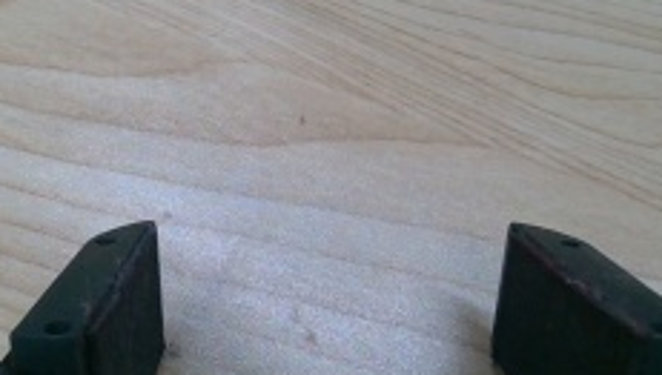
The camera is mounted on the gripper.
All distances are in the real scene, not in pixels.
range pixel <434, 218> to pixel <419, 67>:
4.0 cm
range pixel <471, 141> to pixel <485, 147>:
0.3 cm
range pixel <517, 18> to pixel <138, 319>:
12.0 cm
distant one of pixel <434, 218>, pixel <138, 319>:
Pixel <434, 218>
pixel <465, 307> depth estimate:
11.4 cm
